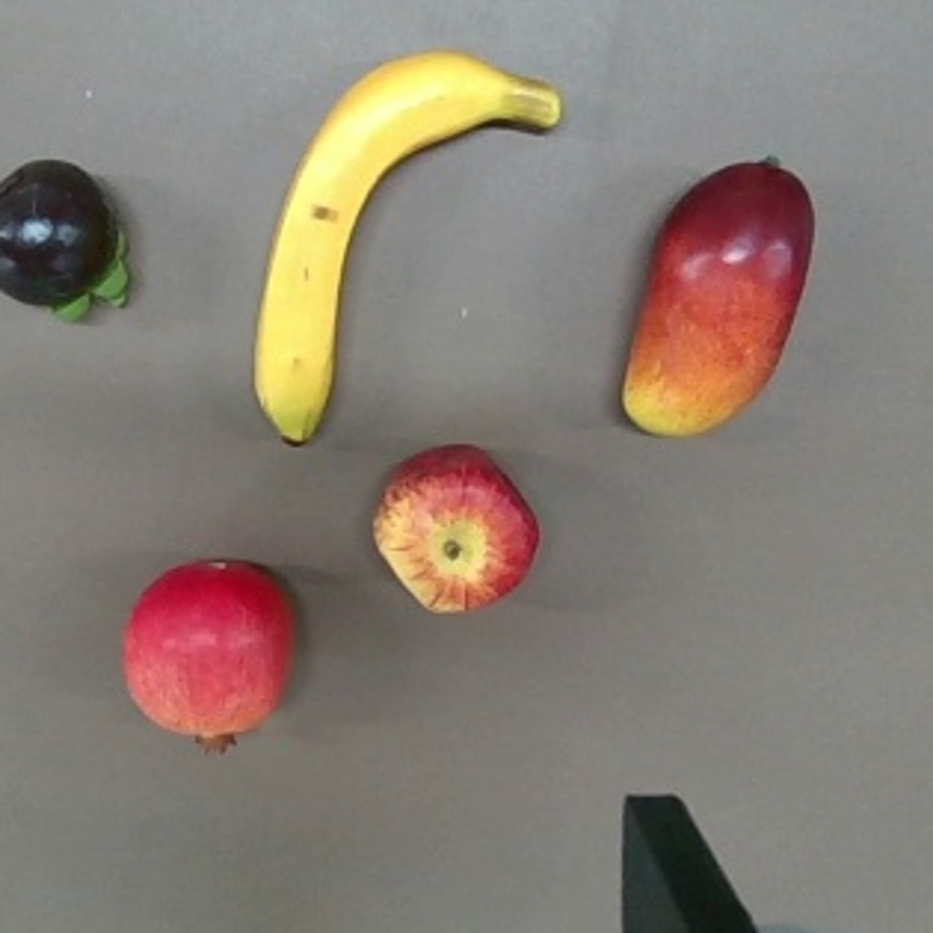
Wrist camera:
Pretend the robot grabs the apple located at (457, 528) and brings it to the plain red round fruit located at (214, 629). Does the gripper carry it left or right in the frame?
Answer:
left
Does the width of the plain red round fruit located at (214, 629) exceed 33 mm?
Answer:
yes
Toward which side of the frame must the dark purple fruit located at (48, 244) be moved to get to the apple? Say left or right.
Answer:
right
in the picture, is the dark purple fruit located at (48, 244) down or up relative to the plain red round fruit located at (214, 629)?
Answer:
up
